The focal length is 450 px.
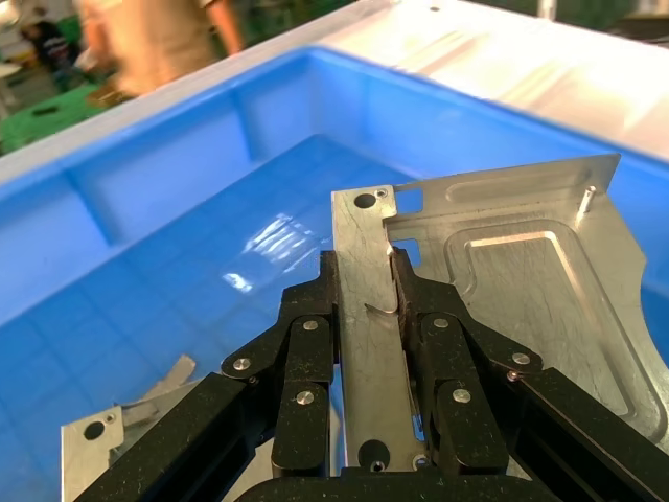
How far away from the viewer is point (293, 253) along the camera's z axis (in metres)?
0.32

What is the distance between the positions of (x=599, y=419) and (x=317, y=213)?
275 millimetres

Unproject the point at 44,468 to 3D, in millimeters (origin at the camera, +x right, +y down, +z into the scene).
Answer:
(-148, 111, 230)

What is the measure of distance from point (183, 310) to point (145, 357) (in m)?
0.04

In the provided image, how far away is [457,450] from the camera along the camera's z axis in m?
0.08

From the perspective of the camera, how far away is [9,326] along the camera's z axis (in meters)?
0.30

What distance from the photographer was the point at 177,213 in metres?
0.36

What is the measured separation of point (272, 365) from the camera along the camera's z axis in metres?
0.11

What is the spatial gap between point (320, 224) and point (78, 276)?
179 millimetres

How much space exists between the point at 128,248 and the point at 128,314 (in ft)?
0.21

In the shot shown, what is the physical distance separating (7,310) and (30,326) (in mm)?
19

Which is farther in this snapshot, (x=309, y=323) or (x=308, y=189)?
(x=308, y=189)

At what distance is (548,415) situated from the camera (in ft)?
0.31

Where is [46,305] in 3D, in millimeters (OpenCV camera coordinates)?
(-198, 38, 306)

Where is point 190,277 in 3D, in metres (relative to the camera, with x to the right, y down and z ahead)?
(-0.102, 0.019, 0.313)

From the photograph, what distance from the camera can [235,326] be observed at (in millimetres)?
282

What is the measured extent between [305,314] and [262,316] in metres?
0.16

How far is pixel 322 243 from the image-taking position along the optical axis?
1.075ft

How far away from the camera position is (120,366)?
0.27 m
